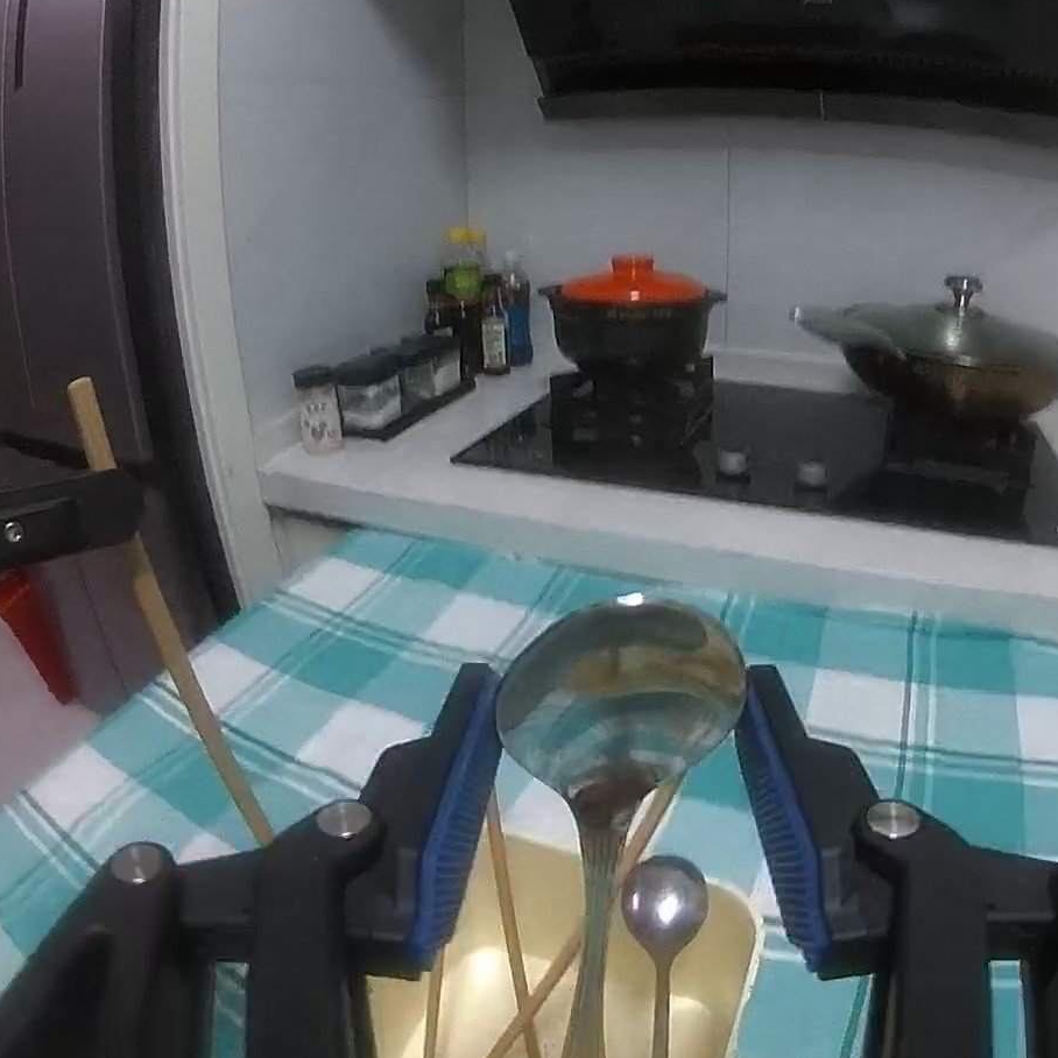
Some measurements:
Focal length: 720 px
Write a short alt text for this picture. Robot gripper at a spoon in a kitchen
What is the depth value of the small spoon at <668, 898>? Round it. around 26 cm
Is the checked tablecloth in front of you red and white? No, the checked tablecloth is teal and white.
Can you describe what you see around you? I see a kitchen with a black stovetop holding a covered pot and a covered pan, with bottles and seasoning jars on the counter to the left. In front of me is a table with a checked cloth, and my gripper's jaws are on either side of a large metal spoon. Another spoon and some wooden sticks are with a shiny yellowish container below.
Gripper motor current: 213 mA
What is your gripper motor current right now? My gripper motor current is 213 mA.
